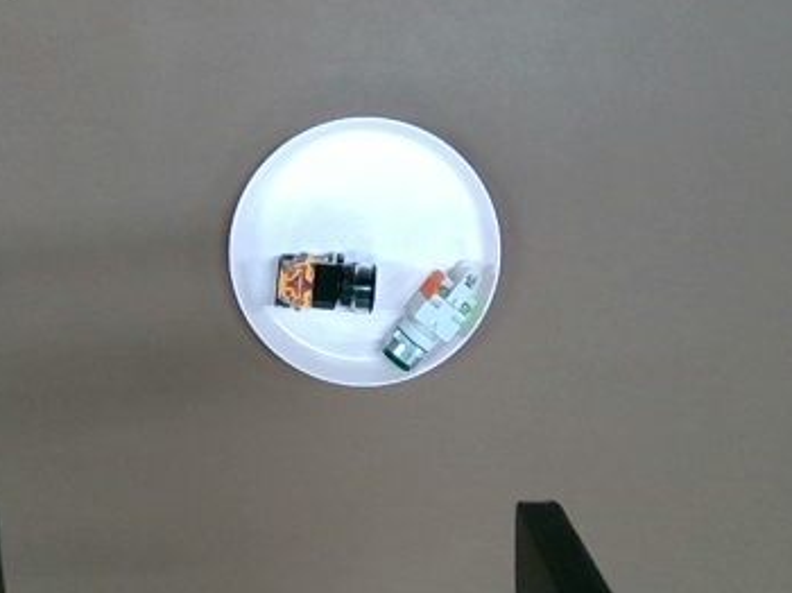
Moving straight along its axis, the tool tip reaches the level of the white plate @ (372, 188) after 44.5 centimetres.
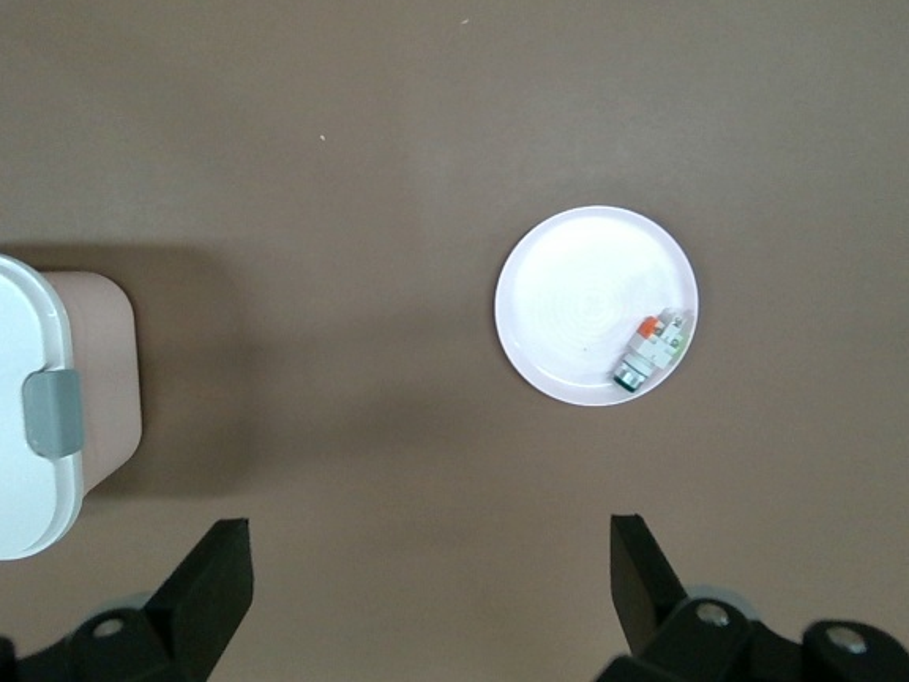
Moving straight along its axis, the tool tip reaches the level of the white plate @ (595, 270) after 41.1 centimetres.
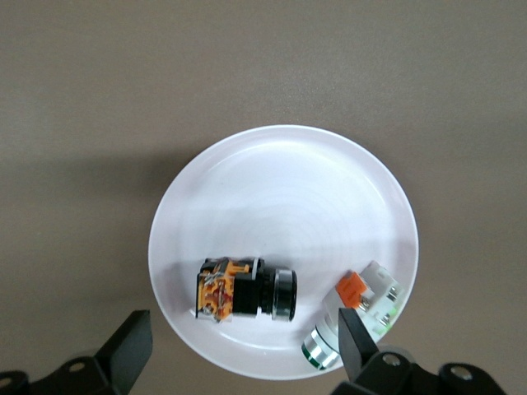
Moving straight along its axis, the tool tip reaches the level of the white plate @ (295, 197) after 6.7 centimetres.
